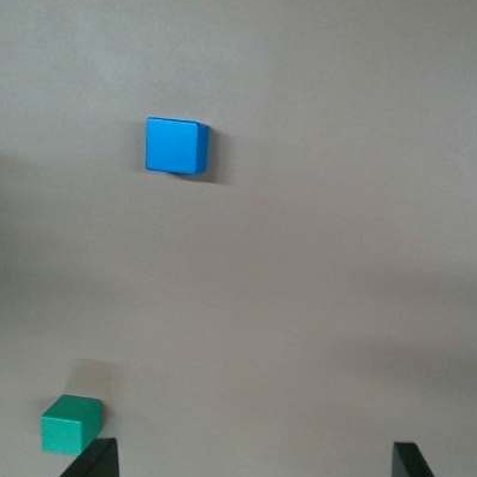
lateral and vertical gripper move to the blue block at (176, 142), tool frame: left: 4 inches / up: 6 inches
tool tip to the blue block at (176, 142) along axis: 12 inches
